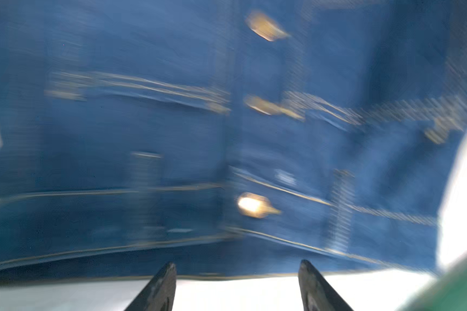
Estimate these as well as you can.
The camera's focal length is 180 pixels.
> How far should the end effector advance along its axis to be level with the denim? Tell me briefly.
Still 8.2 centimetres.
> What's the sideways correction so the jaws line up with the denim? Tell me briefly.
Close to 5.8 centimetres to the left.
